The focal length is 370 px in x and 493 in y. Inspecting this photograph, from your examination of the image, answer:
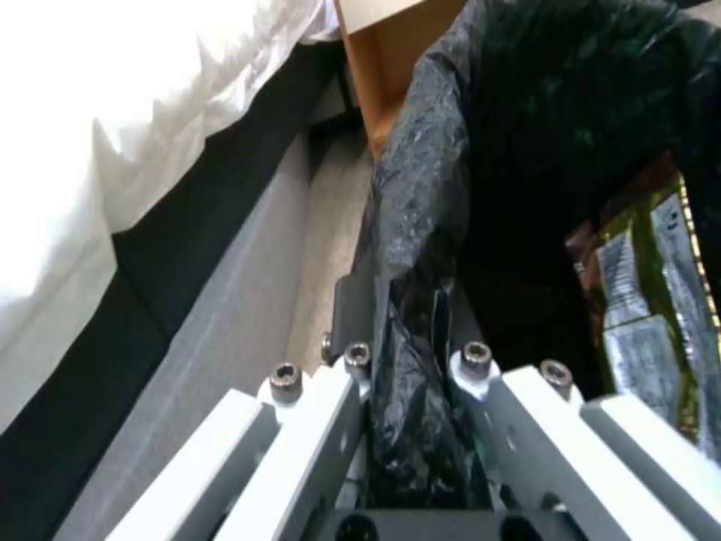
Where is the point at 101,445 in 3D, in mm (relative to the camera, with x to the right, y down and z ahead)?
(-252, 130, 354)

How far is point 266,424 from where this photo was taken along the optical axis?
83 mm

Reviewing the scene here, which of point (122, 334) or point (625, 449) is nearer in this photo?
point (625, 449)

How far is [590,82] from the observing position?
162 mm

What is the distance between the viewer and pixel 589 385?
0.219m

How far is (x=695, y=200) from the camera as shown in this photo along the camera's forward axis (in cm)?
17.2

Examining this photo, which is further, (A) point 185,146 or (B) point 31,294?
(A) point 185,146

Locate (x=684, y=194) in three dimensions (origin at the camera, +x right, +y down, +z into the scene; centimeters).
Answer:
(15.1, -2.6, 16.8)

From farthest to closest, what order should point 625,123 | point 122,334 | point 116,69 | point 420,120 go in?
point 122,334, point 116,69, point 625,123, point 420,120

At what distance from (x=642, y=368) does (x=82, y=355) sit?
441 millimetres

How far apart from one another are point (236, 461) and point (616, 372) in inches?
8.44

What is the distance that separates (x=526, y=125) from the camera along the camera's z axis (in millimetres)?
171

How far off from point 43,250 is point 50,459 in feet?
0.502

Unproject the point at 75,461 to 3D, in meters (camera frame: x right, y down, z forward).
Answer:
(-0.260, 0.133, 0.332)

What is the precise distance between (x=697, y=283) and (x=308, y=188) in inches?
36.42

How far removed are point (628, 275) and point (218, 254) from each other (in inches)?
19.41

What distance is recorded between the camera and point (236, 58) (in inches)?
20.68

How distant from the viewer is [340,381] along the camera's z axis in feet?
0.283

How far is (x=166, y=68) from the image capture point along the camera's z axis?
1.271 feet

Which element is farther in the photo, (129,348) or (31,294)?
(129,348)

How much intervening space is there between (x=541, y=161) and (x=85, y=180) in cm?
32.0

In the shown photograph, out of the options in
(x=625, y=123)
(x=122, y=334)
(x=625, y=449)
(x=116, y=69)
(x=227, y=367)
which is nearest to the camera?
(x=625, y=449)

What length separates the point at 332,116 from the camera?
52.36 inches
